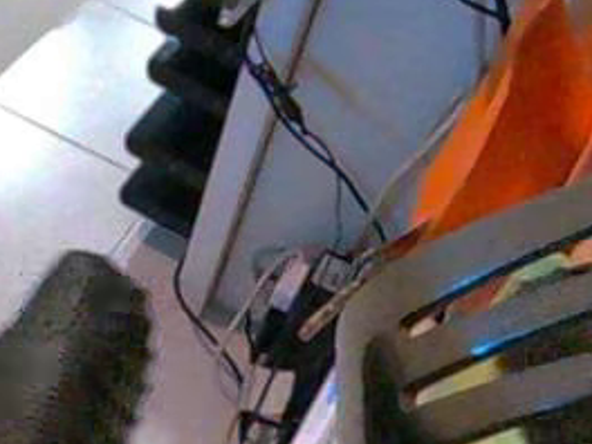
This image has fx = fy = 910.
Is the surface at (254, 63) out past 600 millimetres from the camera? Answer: yep
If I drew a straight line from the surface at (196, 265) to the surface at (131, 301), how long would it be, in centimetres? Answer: 86.8
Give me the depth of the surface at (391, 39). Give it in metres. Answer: 0.674
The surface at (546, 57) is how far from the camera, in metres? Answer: 0.452
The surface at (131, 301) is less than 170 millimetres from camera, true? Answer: yep
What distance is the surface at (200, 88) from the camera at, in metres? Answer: 0.863
